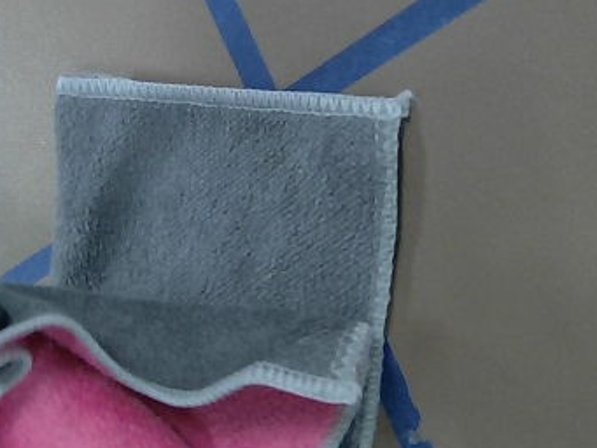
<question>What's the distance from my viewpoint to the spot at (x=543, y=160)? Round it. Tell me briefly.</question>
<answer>It's about 21 cm away.</answer>
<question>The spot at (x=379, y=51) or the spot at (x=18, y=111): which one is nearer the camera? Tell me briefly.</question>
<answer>It's the spot at (x=379, y=51).</answer>
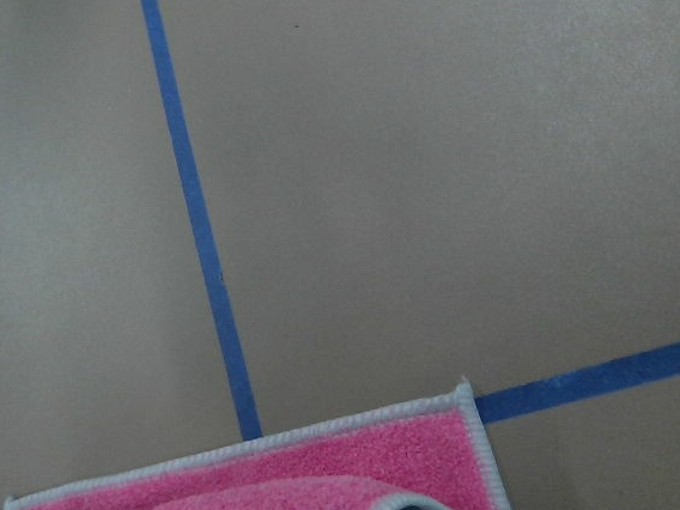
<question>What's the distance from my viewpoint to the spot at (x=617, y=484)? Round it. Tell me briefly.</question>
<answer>It's about 19 cm away.</answer>
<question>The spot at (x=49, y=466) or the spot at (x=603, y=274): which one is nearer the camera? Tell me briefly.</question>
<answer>It's the spot at (x=603, y=274).</answer>
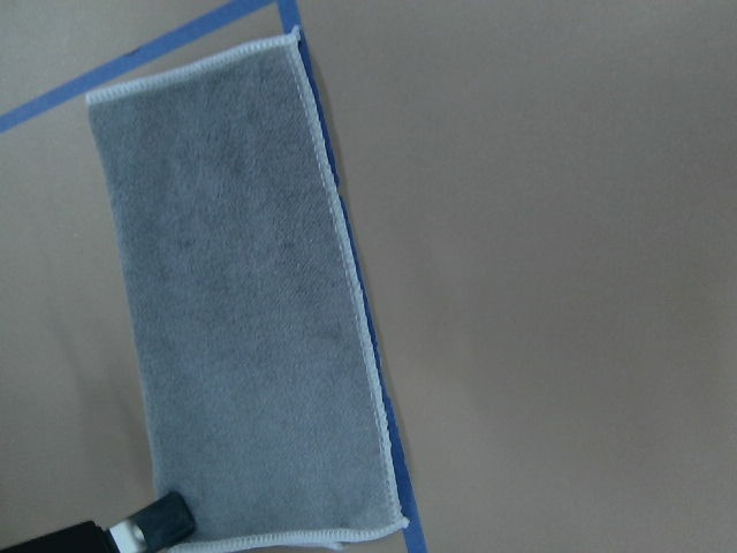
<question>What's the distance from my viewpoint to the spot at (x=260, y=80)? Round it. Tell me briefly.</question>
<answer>It's about 25 cm away.</answer>
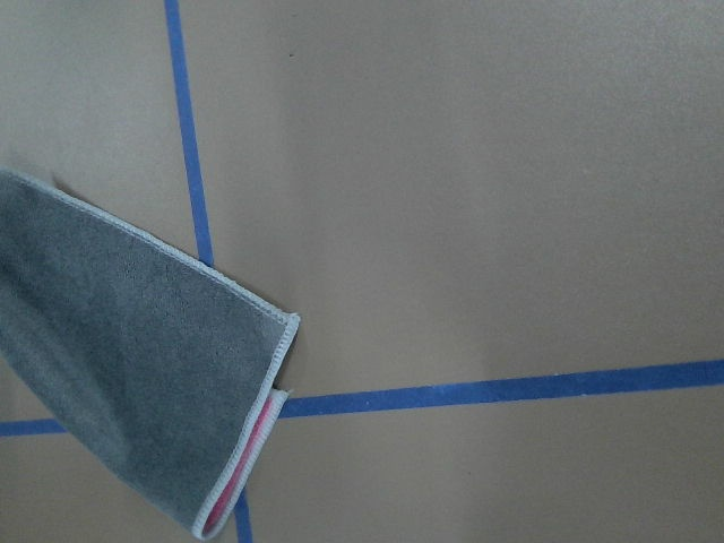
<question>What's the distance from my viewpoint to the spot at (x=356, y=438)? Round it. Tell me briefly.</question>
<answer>It's about 27 cm away.</answer>
